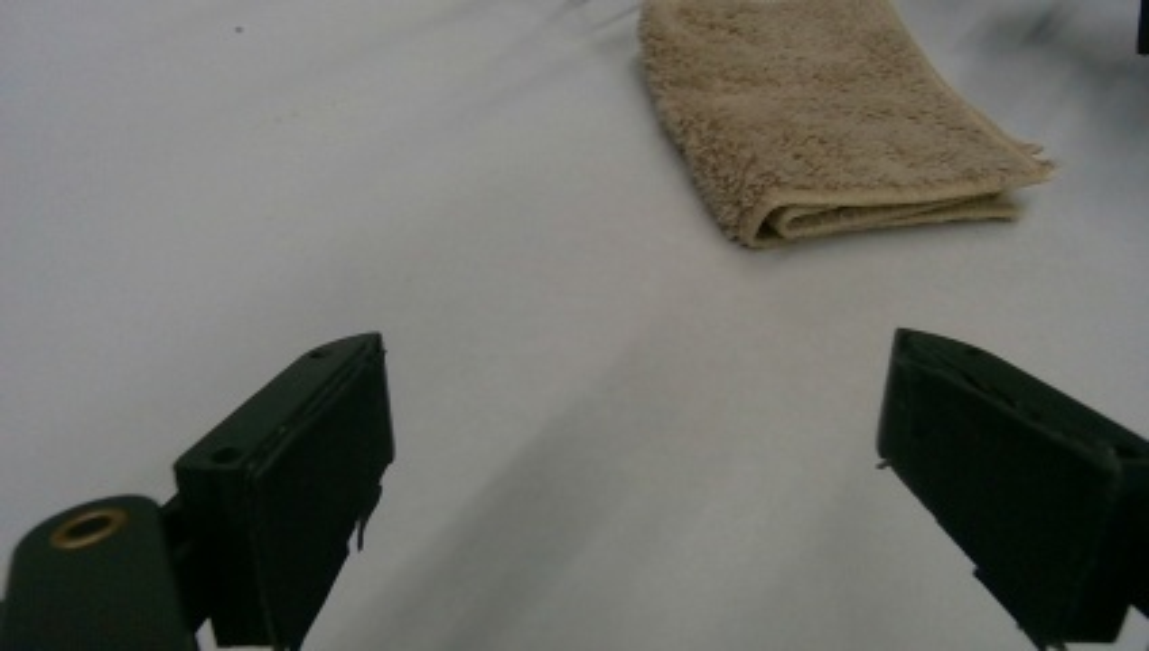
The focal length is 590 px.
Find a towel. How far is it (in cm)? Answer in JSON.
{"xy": [827, 115], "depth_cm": 22.4}
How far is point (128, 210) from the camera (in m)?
0.19
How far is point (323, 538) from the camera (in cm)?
7.5
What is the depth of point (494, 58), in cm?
25.7
